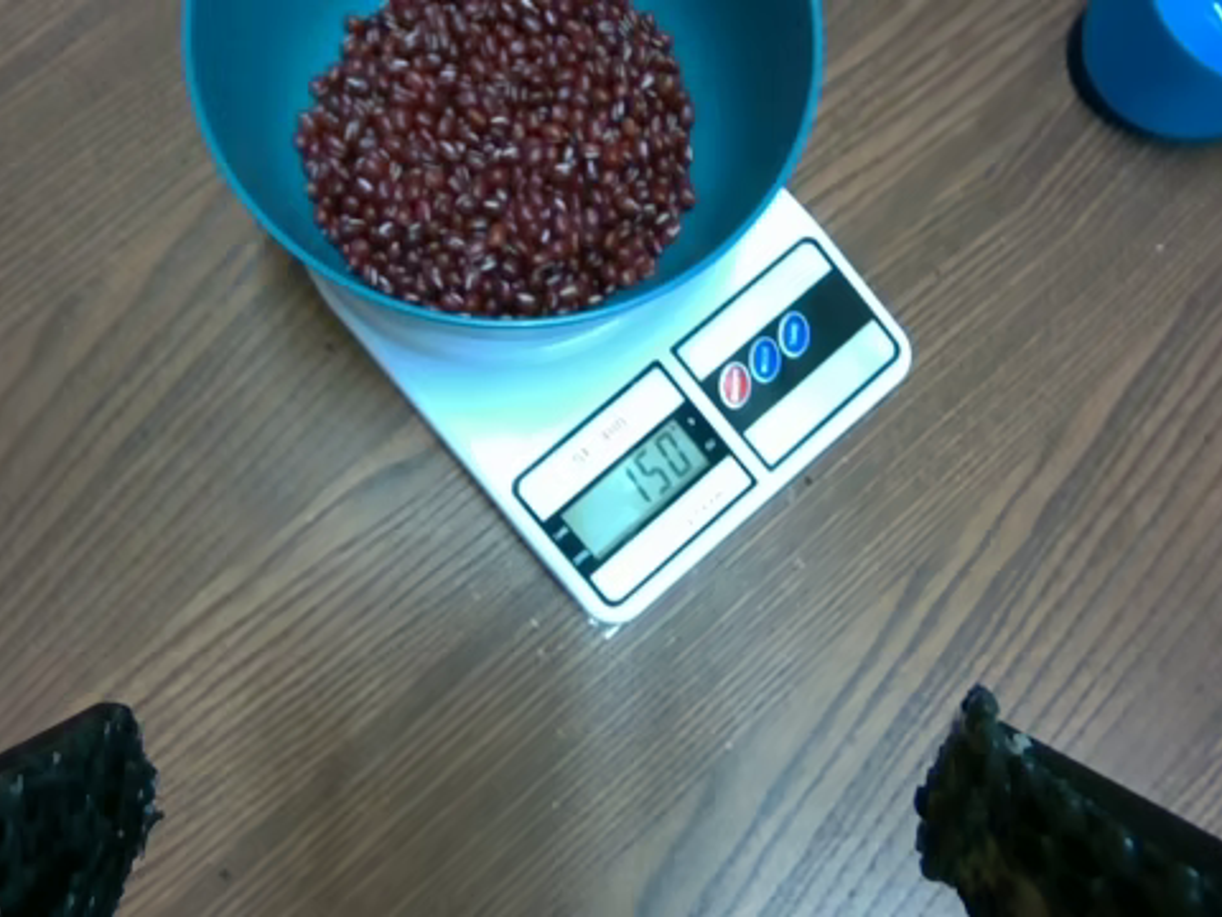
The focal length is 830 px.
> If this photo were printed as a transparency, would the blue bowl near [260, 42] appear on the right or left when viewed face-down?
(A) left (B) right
B
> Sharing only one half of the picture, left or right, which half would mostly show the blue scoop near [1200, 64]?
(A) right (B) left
A
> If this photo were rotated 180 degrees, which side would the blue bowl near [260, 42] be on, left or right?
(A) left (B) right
B
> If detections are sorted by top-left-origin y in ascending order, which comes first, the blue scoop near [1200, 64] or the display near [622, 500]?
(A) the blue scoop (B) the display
A
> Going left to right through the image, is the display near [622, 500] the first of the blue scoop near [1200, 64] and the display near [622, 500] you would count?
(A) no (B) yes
B
